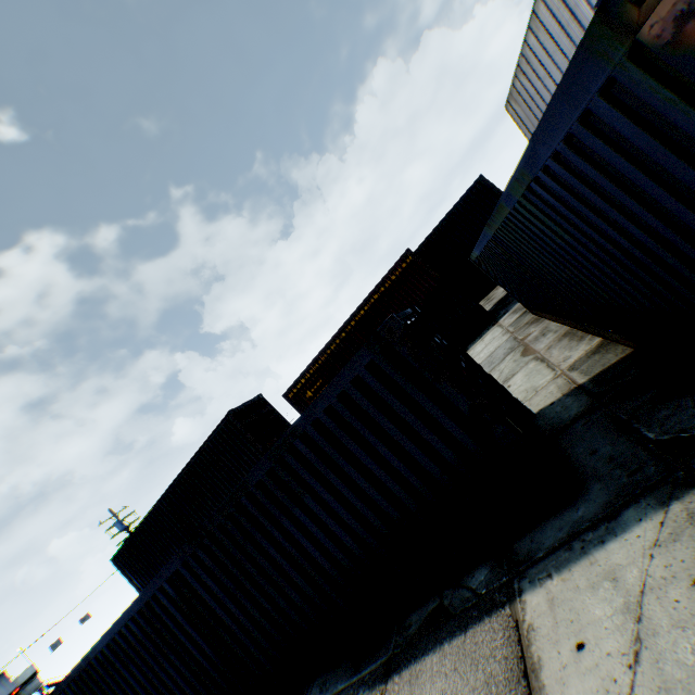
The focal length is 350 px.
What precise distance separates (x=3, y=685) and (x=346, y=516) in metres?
46.0

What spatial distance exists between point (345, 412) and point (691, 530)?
3.46 meters

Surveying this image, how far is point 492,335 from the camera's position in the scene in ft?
50.8

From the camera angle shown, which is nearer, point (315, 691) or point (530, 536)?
point (530, 536)

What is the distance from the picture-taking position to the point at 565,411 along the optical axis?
5.65m

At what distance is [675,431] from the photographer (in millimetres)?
3594

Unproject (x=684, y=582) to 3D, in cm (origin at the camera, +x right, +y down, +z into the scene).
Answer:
(245, 171, 253)

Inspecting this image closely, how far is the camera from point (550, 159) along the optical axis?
2.58m

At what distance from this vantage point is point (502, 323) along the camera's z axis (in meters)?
15.8

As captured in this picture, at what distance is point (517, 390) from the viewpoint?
801 centimetres

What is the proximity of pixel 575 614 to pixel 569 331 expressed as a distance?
22.0 feet

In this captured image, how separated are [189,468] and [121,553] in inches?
293

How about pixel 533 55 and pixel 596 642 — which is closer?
pixel 596 642

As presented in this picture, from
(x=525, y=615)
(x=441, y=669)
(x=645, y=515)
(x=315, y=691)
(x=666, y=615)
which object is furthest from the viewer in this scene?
(x=315, y=691)

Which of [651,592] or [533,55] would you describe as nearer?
[651,592]

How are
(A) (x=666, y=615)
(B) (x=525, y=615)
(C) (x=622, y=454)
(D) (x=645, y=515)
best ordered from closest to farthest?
(A) (x=666, y=615) < (D) (x=645, y=515) < (B) (x=525, y=615) < (C) (x=622, y=454)

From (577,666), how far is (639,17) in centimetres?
396

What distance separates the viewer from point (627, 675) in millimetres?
2381

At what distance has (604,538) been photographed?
131 inches

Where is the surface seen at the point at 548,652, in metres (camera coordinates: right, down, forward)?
(1.70, 2.56, 2.93)

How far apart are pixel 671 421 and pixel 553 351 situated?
458cm

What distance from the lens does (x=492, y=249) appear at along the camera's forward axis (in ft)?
24.9

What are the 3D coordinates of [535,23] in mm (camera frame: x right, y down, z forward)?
(12708, -21863, 23438)
